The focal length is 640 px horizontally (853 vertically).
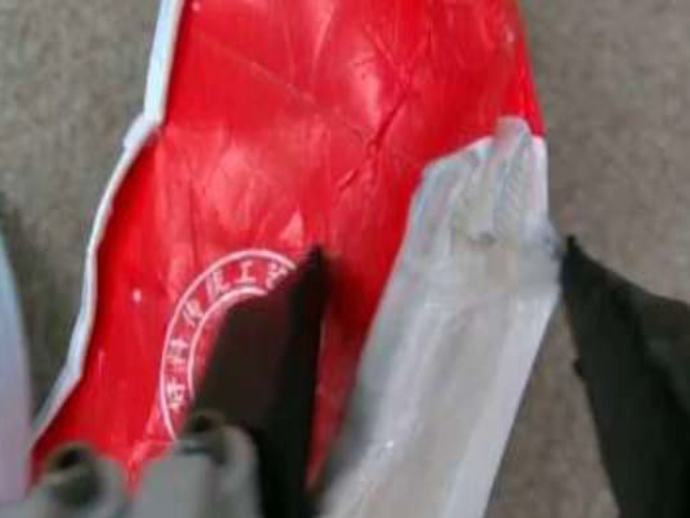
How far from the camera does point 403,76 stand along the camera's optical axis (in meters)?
0.134

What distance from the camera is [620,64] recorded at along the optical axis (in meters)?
0.146

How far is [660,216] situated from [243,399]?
10.5cm

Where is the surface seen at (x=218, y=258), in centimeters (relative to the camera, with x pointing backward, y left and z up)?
(-14.5, 2.8, 0.0)

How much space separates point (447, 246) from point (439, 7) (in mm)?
38

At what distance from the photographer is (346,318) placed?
137 millimetres

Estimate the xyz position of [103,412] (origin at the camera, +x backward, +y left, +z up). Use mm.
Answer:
(-151, 55, -27)

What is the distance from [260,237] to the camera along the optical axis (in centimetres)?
14.2

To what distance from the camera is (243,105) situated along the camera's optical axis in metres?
0.144

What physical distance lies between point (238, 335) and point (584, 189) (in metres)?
0.090

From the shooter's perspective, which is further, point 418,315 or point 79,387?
point 79,387

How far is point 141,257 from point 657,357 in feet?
0.366

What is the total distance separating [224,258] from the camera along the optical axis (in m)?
0.144

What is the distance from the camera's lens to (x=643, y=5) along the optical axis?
14.5 cm

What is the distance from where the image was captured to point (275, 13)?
140 millimetres

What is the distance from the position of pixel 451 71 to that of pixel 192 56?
57mm

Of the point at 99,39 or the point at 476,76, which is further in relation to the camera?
the point at 99,39

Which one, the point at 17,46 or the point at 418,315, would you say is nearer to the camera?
the point at 418,315

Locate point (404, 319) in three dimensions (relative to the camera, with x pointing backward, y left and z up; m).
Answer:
(-0.124, -0.012, -0.009)

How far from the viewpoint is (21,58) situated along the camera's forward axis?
0.166m
